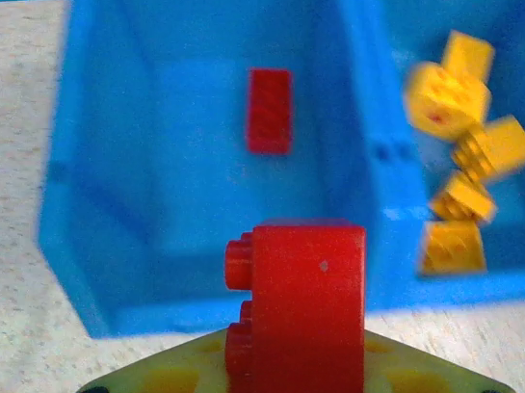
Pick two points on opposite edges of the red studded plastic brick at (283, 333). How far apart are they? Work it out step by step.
Actual span ≈ 2.6 cm
Edges: (226, 333), (363, 335)
Span in the image = sqrt((363 - 226)^2 + (335 - 333)^2) = 137 px
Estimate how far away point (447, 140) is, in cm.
29.8
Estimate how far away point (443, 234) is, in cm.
24.9
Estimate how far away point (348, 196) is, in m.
0.219
